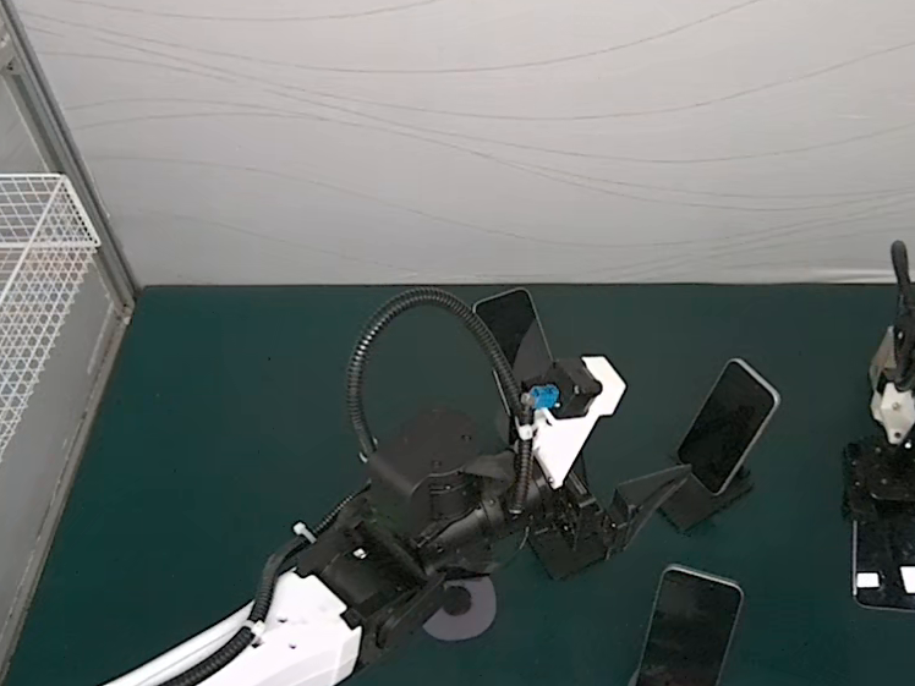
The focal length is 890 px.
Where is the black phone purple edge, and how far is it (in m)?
(735, 400), 0.940 m
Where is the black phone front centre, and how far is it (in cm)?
(692, 642), 79.3 cm
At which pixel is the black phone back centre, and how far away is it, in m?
(509, 324), 1.020 m
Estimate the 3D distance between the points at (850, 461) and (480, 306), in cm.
43.0
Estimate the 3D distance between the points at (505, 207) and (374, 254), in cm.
19.1
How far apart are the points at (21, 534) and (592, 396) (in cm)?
78.2
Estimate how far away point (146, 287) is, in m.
1.25
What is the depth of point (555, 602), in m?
0.95
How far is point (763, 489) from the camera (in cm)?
103.0
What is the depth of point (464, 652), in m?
0.90
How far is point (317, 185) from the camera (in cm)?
114.0
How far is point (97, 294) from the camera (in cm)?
123.2
